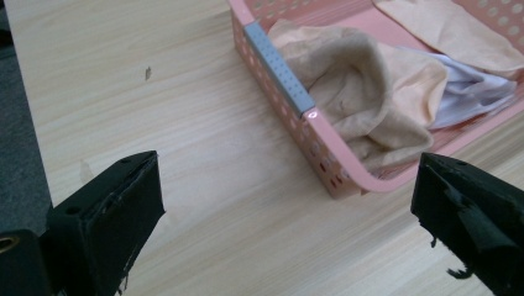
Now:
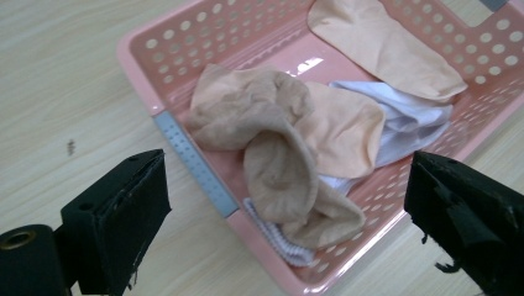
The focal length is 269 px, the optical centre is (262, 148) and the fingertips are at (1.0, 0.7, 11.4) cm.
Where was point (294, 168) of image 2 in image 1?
[362, 96]
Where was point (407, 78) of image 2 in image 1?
[469, 52]
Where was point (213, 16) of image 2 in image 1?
out of view
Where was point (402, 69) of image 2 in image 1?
[464, 45]
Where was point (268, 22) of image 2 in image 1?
out of view
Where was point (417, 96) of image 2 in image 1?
[479, 68]
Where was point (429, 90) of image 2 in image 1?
[493, 64]
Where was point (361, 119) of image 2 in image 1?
[423, 77]
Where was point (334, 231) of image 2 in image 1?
[399, 152]
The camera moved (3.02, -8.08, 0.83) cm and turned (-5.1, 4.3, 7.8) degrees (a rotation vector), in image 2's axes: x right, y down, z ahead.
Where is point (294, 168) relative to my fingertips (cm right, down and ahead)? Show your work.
Match in image 1: (362, 96)
Lens distortion: small
Without the rotation = (362, 96) rotated by (5.1, -4.3, -7.8) degrees = (332, 60)
Shift in y = 60 − 168 = -108 px
Pixels from centre = 60 − 148 = -88 px
Depth = (focal length × move down − pixels from centre × move ahead) ÷ shift = (269 × (-8.08) − (-88) × 0.83) ÷ (-108) = (-2173.52 − (-73.04)) ÷ (-108) = -2100.48 ÷ (-108) = 19.4 cm
Right of the camera = (x − centre x) × depth ÷ focal length = (294 − 262) × 19.4 ÷ 269 = 2.3 cm
Down from the camera = (y − centre y) × depth ÷ focal length = (168 − 148) × 19.4 ÷ 269 = 1.4 cm
Offset = (right, down, depth) − fingertips = (2.3, 1.4, 19.4) − (1.0, 0.7, 11.4) = (1.3, 0.7, 8.0) cm
Between the fingers? no
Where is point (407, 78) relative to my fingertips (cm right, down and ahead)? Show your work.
Match in image 1: (469, 52)
Lens distortion: small
Without the rotation = (469, 52) rotated by (5.1, -4.3, -7.8) degrees = (430, 4)
Shift in y = 4 − 78 = -74 px
Pixels from centre = 4 − 148 = -144 px
Depth = (focal length × move down − pixels from centre × move ahead) ÷ shift = (269 × (-8.08) − (-144) × 0.83) ÷ (-74) = (-2173.52 − (-119.52)) ÷ (-74) = -2054 ÷ (-74) = 27.8 cm
Right of the camera ≈ 15.2 cm
Down from the camera ≈ -7.3 cm
Offset = (right, down, depth) − fingertips = (15.2, -7.3, 27.8) − (1.0, 0.7, 11.4) = (14.2, -8.0, 16.4) cm
Between the fingers? no
